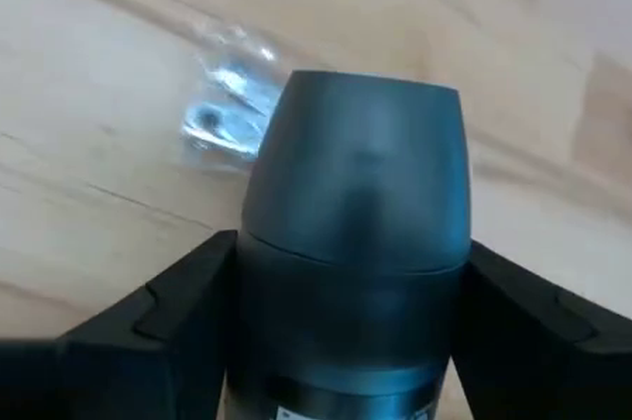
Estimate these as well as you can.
What's the z-distance of the dark grey oval mini bottle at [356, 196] from the camera? Use a full sentence.

The distance from the camera to the dark grey oval mini bottle is 74 millimetres.

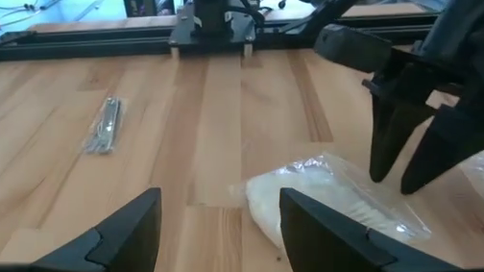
What's the z-distance of the slim silver tube from the camera? Use a full sentence.

The distance from the camera to the slim silver tube is 336 millimetres.

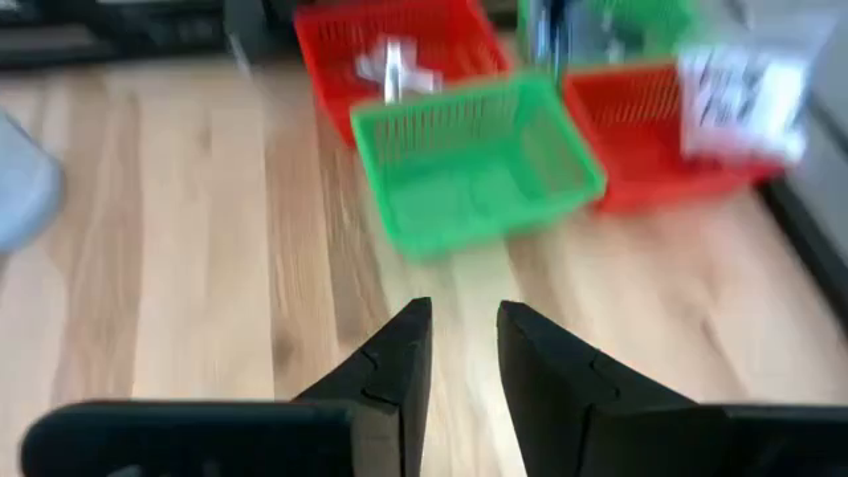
What's the z-distance of the white packet at [736, 86] from the camera? Use a full sentence.

The distance from the camera to the white packet at [736, 86] is 308 millimetres.

